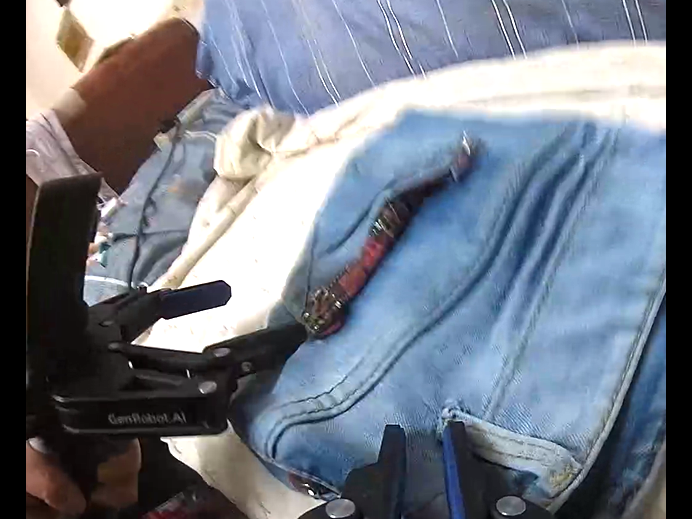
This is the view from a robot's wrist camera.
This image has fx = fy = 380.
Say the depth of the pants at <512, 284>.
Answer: 0.123 m
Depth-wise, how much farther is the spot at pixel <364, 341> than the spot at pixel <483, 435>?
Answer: 0.053 m
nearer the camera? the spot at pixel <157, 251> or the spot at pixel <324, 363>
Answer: The spot at pixel <324, 363>
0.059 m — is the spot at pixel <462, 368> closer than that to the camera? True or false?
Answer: False
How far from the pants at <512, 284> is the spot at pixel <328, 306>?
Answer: 0.083 m
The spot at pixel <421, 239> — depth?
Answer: 0.159 m
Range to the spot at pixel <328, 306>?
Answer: 0.172 m
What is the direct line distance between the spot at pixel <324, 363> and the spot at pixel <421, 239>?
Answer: 0.067 m
